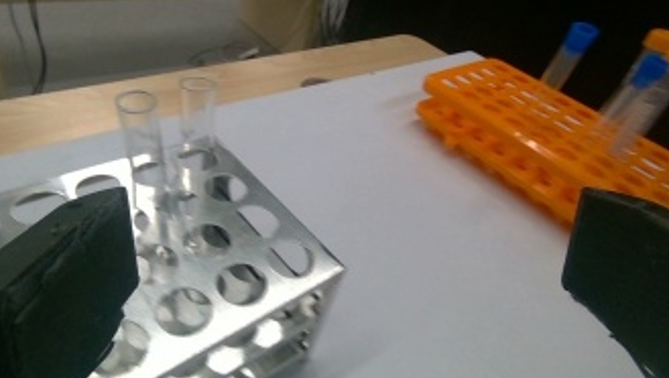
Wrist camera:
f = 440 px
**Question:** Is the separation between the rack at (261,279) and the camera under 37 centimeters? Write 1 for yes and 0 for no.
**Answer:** 1

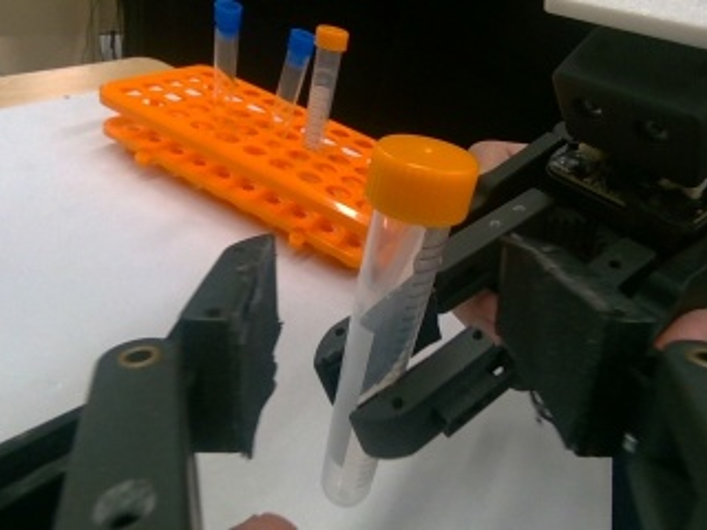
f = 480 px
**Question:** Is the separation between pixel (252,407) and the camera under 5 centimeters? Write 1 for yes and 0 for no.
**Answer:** 0

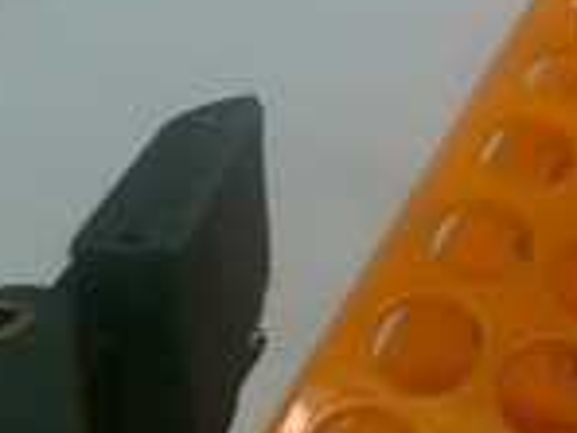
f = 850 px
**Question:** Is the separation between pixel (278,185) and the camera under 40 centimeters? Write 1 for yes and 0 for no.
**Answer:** 1

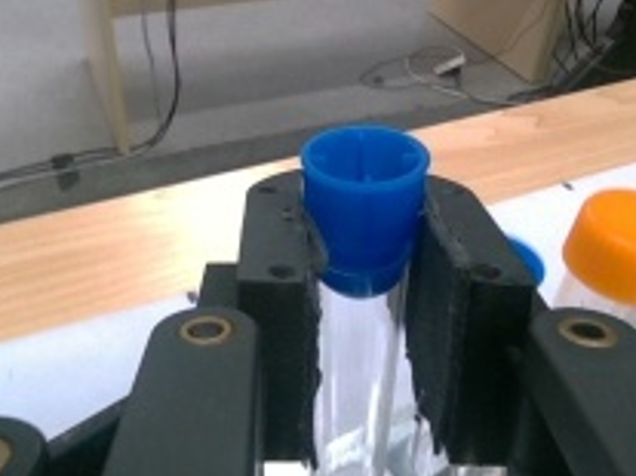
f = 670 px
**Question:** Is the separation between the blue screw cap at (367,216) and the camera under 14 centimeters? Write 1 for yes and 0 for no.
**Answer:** 1

